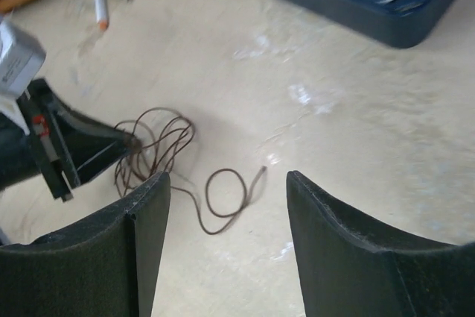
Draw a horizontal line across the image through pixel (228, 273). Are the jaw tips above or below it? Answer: above
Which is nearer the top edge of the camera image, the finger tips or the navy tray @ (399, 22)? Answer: the navy tray @ (399, 22)
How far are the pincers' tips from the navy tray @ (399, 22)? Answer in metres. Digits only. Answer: 0.17
